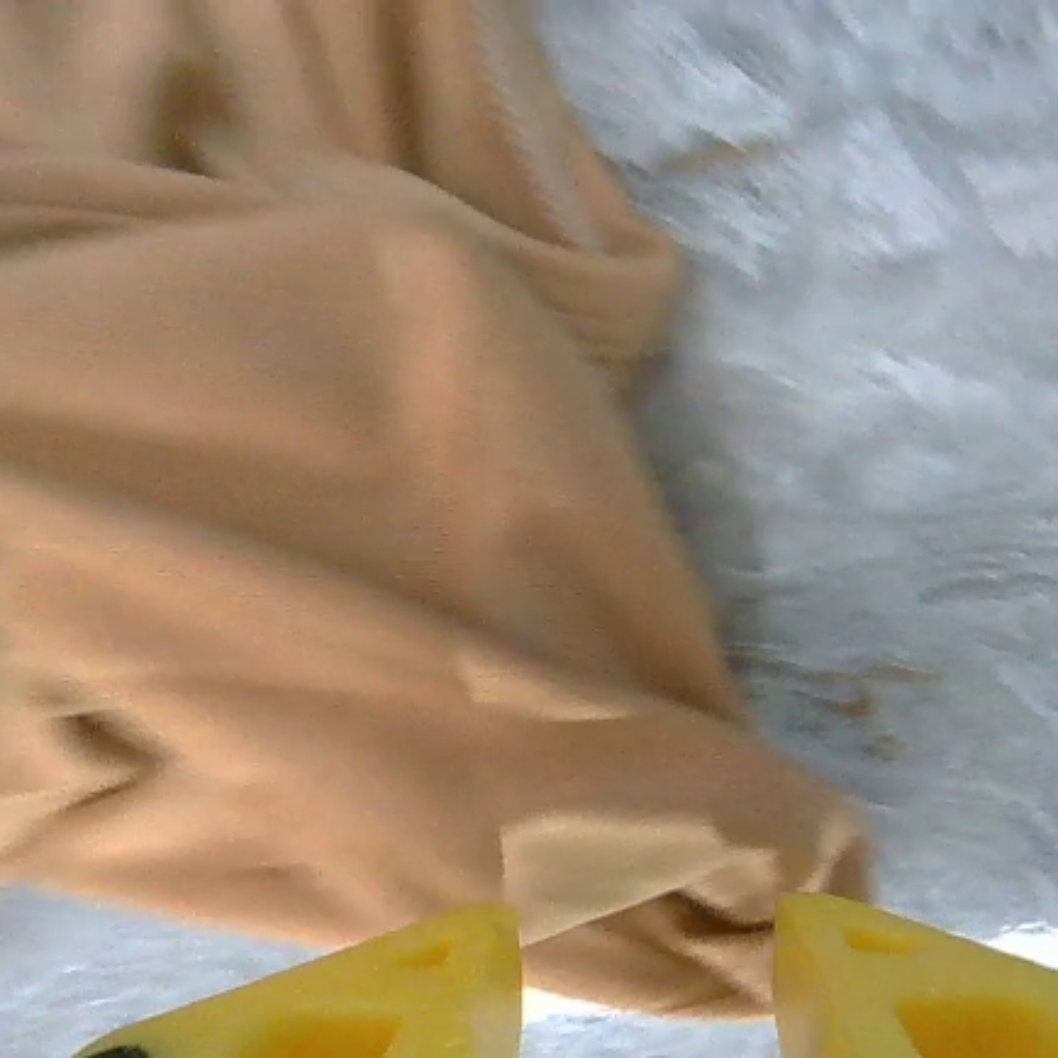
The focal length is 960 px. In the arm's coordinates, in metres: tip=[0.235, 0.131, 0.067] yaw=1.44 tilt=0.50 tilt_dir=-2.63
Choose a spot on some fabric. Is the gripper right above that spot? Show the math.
Fabric: pixel (262, 305)
Going straight down, the gripper lands at: (696, 880)
Offset right in the picture ~ -0.043 m
Offset up in the picture ~ 0.067 m
Picture right, in the arm's axes = (cos(yaw), sin(yaw)) = (cos(1.44), sin(1.44)) = (0.130, 0.991)
Picture up, in the arm's axes = (-sin(yaw), cos(yaw)) = (-0.991, 0.130)
Move = offset right * picture right + offset up * picture up = -0.043 * (0.130, 0.991) + 0.067 * (-0.991, 0.130) = (-0.072, -0.034) m
Target = tip + move = (0.235, 0.131) + (-0.072, -0.034) = (0.163, 0.097) m
Length of the move = sqrt((-0.072)**2 + (-0.034)**2) = 0.080 m
Lined up (within 0.02 m)? 0.080 >= 0.02, so no
